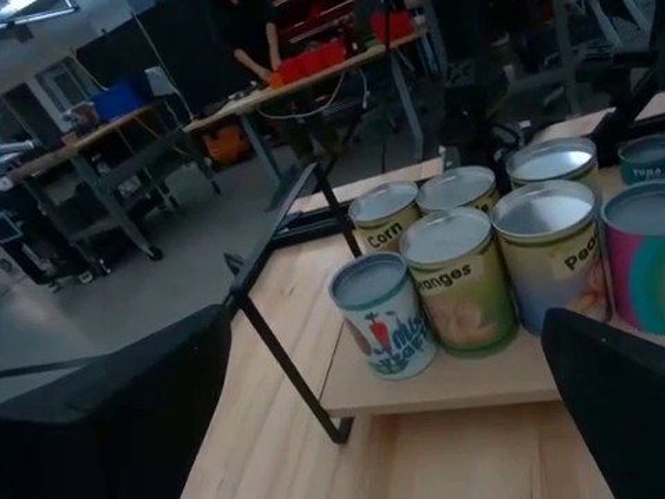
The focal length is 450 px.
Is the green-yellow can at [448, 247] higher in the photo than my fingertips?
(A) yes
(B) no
A
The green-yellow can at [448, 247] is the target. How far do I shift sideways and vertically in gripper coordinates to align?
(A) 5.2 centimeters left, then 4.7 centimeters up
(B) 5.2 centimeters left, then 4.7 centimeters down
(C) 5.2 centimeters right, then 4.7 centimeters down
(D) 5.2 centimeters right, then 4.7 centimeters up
C
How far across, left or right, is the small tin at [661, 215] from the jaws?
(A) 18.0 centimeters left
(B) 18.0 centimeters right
B
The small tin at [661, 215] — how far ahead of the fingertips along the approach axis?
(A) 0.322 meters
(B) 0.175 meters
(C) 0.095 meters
B
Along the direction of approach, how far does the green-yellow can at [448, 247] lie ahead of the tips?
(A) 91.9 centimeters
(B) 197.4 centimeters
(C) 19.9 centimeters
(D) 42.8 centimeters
C
